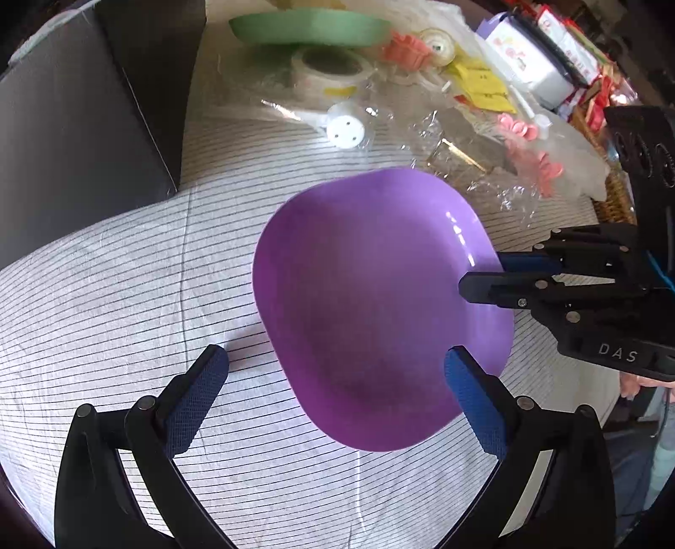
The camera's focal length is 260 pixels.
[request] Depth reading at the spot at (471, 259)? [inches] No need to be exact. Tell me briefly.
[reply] Estimated at 6 in.
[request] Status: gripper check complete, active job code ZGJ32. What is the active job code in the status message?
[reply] The active job code is ZGJ32.
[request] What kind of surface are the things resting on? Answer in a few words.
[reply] A white cloth with dark stripes
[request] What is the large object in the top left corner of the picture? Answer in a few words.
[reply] A dark grey or black box
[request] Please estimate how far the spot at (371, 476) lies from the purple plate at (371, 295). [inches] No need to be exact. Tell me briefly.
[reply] Close to 4 in.
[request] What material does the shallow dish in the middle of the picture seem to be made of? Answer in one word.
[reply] Plastic
